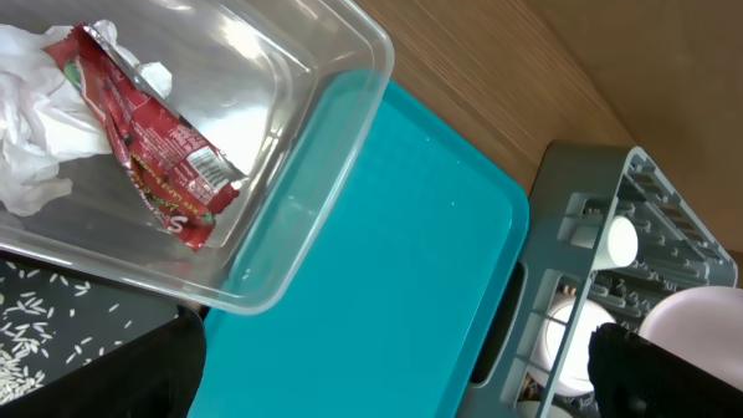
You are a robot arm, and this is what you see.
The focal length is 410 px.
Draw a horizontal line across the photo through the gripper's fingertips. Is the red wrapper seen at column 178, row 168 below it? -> No.
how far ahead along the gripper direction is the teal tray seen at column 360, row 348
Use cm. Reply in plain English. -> The along-axis distance from the fingertips to the teal tray seen at column 360, row 348 works out to 21.1 centimeters.
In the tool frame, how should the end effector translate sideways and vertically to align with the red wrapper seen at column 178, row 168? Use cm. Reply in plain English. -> To center the red wrapper seen at column 178, row 168 on the tool axis, the gripper moves 14.4 centimeters to the left and 2.7 centimeters down.
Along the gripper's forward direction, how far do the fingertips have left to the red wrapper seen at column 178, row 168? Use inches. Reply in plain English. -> Along the gripper's pointing direction, the red wrapper seen at column 178, row 168 lies ahead of the fingertips by 6.7 inches.
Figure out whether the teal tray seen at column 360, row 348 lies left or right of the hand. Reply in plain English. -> Compared with the jaws, the teal tray seen at column 360, row 348 is off to the left.
